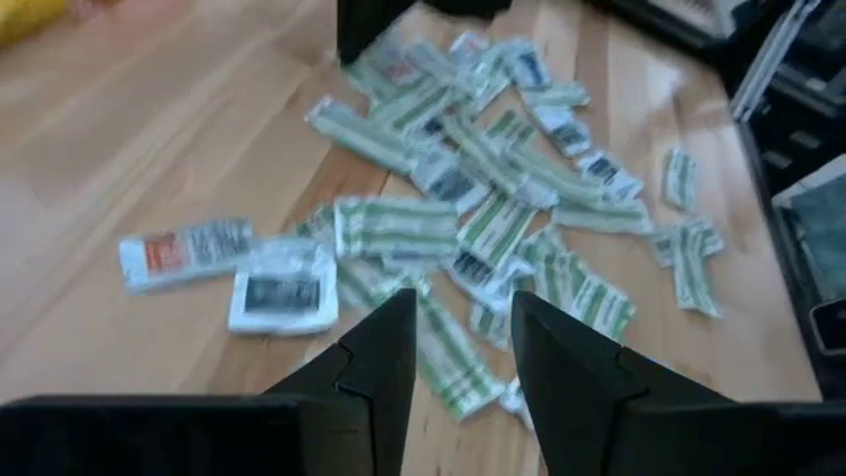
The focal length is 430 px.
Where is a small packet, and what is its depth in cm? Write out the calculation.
Position in the image: (600, 167)
Edge pixels: (586, 156), (635, 196)
Apparent span = √((635 - 586)² + (196 - 156)²) = 63 px
Physical span ≈ 5.6 cm
Depth = focal length × physical span / apparent span = 430 × 5.6 / 63 = 38.2 cm
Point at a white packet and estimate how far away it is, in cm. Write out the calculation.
Position in the image: (283, 304)
Edge pixels: (234, 286), (336, 286)
Apparent span = 336 - 234 = 102 px
Physical span ≈ 5.1 cm
Depth = focal length × physical span / apparent span = 430 × 5.1 / 102 = 21.5 cm
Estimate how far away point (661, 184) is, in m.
0.406
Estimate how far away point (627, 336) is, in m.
0.289
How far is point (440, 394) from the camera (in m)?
0.224
